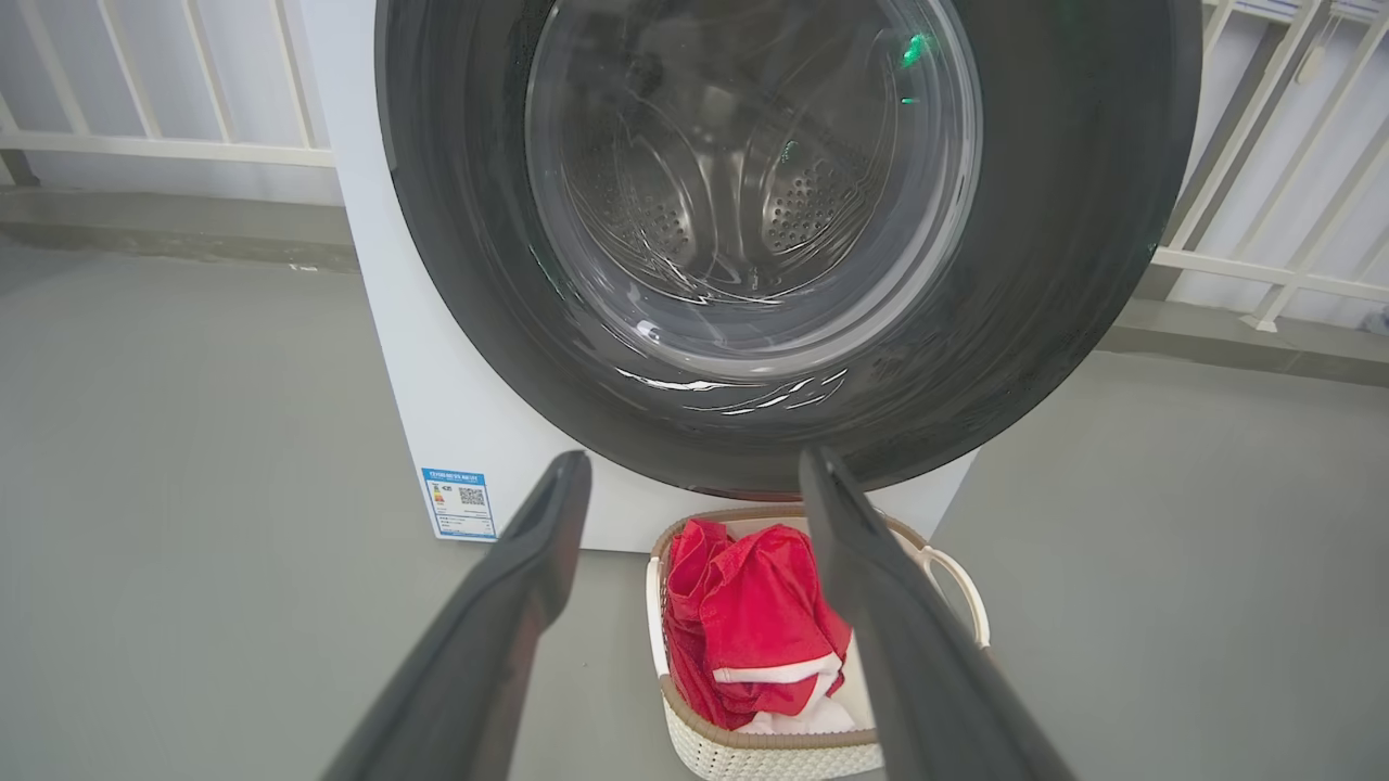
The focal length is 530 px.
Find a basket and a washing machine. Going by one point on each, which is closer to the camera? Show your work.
Basket: pixel (725, 755), depth: about 41.3 cm
Washing machine: pixel (760, 226), depth: about 47.5 cm
Comparison: 41.3 < 47.5
Closer: basket
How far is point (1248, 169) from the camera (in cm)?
139.1
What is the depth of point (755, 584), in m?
0.497
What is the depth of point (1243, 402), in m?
1.294
